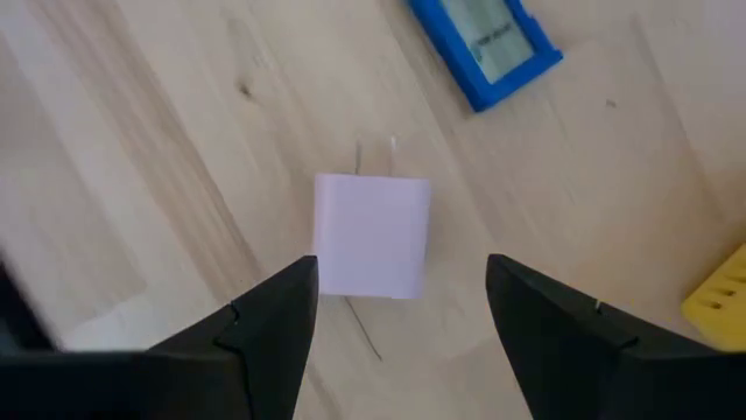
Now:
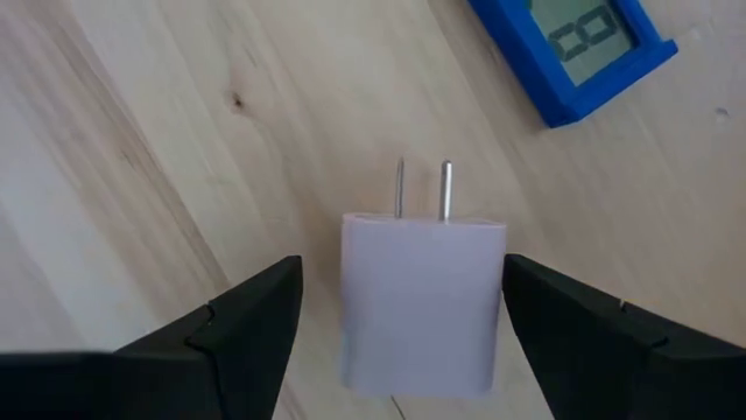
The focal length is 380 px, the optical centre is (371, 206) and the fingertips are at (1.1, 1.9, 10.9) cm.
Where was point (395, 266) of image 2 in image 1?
[350, 207]
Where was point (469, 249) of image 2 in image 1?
[401, 195]
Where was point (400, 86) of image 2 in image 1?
[364, 81]
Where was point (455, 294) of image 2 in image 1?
[391, 227]
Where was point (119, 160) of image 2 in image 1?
[158, 131]
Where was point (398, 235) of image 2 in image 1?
[354, 186]
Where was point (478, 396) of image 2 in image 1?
[412, 303]
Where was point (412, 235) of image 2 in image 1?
[364, 186]
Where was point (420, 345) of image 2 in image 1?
[367, 263]
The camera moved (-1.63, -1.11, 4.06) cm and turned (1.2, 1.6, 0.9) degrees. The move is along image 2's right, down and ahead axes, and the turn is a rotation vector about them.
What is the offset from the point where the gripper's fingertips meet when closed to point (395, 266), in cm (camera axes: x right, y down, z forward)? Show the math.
Same point in image 1: (350, 207)
Lens distortion: small
Without the rotation = (350, 207) rotated by (-1.2, -1.6, -0.9) degrees = (339, 215)
Shift in x = 339 − 395 = -56 px
Pixels from centre = 339 − 371 = -32 px
Depth = (focal length × move right − pixels from centre × move ahead) ÷ shift = (380 × (-1.63) − (-32) × 4.06) ÷ (-56) = (-619.4 − (-129.92)) ÷ (-56) = -489.48 ÷ (-56) = 8.7 cm
Right of the camera = (x − centre x) × depth ÷ focal length = (395 − 371) × 8.7 ÷ 380 = 0.5 cm
Down from the camera = (y − centre y) × depth ÷ focal length = (266 − 206) × 8.7 ÷ 380 = 1.4 cm
Offset = (right, down, depth) − fingertips = (0.5, 1.4, 8.7) − (1.1, 1.9, 10.9) = (-0.6, -0.5, -2.2) cm
If I closed now, would that point be between the fingertips? maybe
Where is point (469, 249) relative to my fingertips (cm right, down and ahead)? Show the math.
Same point in image 1: (401, 195)
Lens distortion: small
Without the rotation = (401, 195) rotated by (-1.2, -1.6, -0.9) degrees = (390, 203)
Shift in x = 390 − 469 = -79 px
Pixels from centre = 390 − 371 = 19 px
Depth = (focal length × move right − pixels from centre × move ahead) ÷ shift = (380 × (-1.63) − 19 × 4.06) ÷ (-79) = (-619.4 − 77.14) ÷ (-79) = -696.54 ÷ (-79) = 8.8 cm
Right of the camera = (x − centre x) × depth ÷ focal length = (469 − 371) × 8.8 ÷ 380 = 2.3 cm
Down from the camera = (y − centre y) × depth ÷ focal length = (249 − 206) × 8.8 ÷ 380 = 1.0 cm
Offset = (right, down, depth) − fingertips = (2.3, 1.0, 8.8) − (1.1, 1.9, 10.9) = (1.2, -0.9, -2.1) cm
If I closed now, would that point be between the fingertips? maybe
